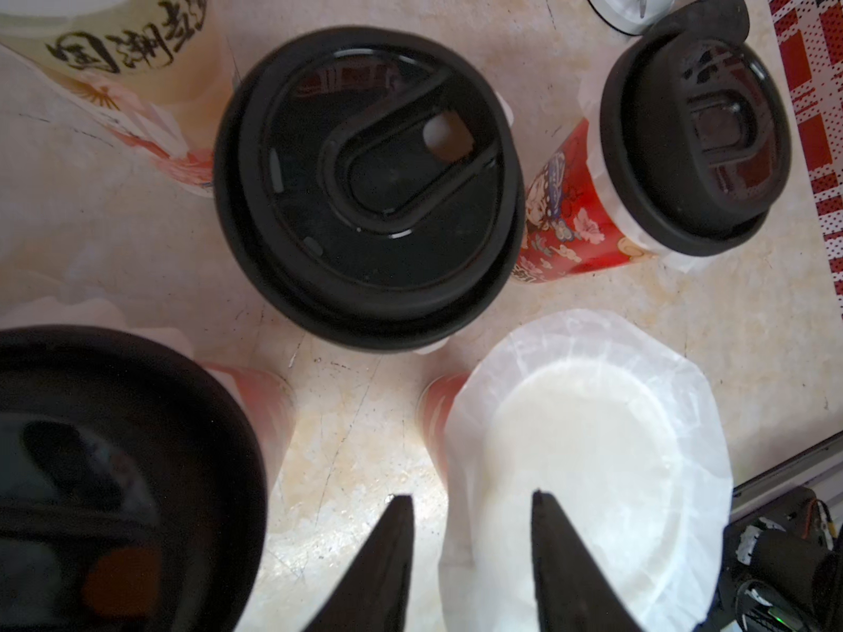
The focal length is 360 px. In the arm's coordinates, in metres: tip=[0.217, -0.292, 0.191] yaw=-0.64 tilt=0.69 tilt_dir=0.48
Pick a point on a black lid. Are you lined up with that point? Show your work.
Black lid: at (375, 233)
Going straight down, the gripper lands at: (461, 502)
Gap right in the image ≈ -0.027 m
Gap up in the image ≈ 0.068 m
Image right, in the arm's axes = (cos(yaw), sin(yaw)) = (cos(-0.64), sin(-0.64)) = (0.802, -0.597)
Image up, in the arm's axes = (-sin(yaw), cos(yaw)) = (0.597, 0.802)
Move = gap right × image right + gap up × image up = -0.027 × (0.802, -0.597) + 0.068 × (0.597, 0.802) = (0.019, 0.071) m
New position = tip + move = (0.217, -0.292) + (0.019, 0.071) = (0.236, -0.221) m
Length of the move = √(0.019² + 0.071²) = 0.073 m
Lined up (within 0.02 m)? 0.073 ≥ 0.02, so no
